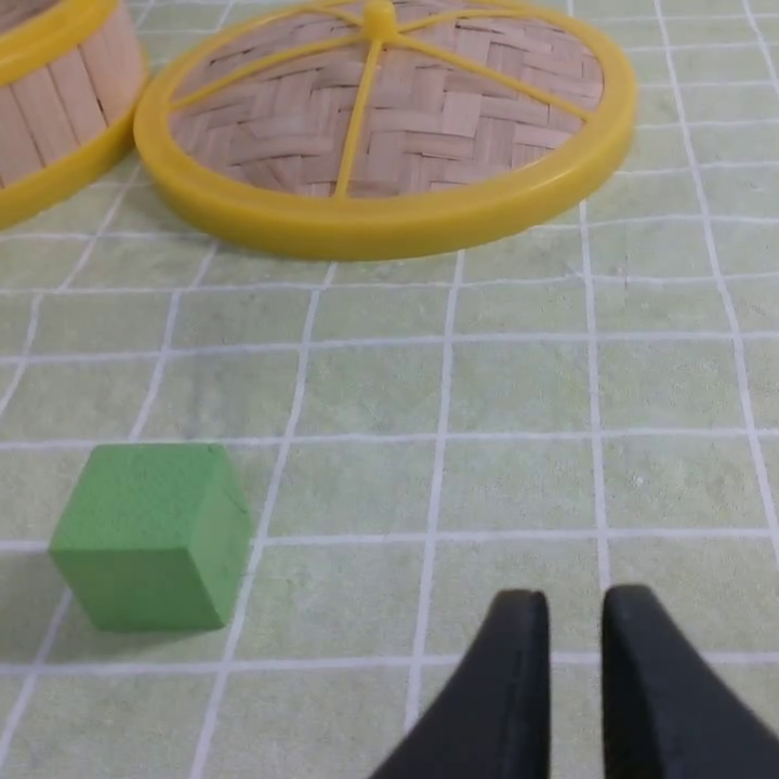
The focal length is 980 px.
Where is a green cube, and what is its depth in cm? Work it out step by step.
Pixel: (153, 533)
Opposite edges: (52, 539), (250, 536)
Apparent span = sqrt((250 - 52)^2 + (539 - 536)^2) = 198 px
True span: about 5.1 cm
Distance = focal length * true span / apparent span = 980 * 5.1 / 198 = 25.2 cm
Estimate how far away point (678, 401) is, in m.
0.319
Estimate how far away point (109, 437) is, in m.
0.315
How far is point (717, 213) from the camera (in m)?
0.403
